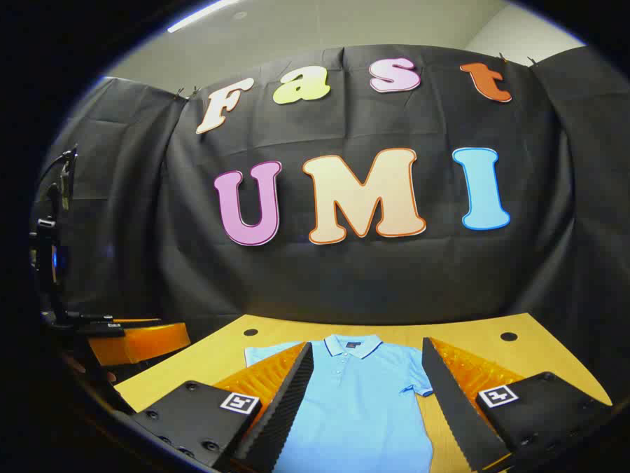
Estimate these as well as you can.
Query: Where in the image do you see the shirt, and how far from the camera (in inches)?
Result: (358, 415), 11.7 inches
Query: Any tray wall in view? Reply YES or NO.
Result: NO
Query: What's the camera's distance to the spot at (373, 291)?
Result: About 25.8 inches
